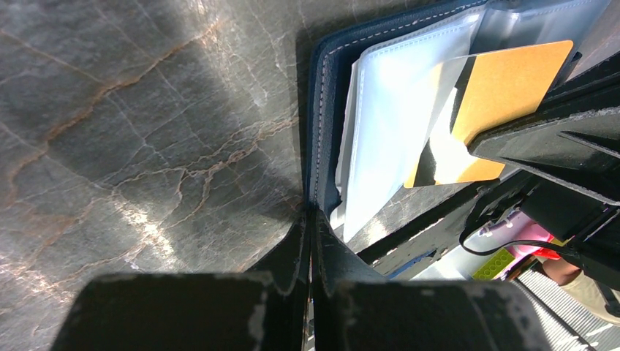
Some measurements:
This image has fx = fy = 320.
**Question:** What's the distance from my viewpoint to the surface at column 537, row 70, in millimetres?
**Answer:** Maybe 125 mm.

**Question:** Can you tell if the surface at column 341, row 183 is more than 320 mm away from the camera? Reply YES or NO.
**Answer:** NO

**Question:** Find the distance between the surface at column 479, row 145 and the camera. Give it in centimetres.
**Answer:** Looks like 15.1 cm.

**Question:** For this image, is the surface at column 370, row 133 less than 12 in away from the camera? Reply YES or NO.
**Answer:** YES

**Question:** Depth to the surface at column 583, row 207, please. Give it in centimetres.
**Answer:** I'd say 30.8 cm.

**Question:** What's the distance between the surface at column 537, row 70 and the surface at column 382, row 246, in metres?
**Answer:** Looks like 0.166 m.

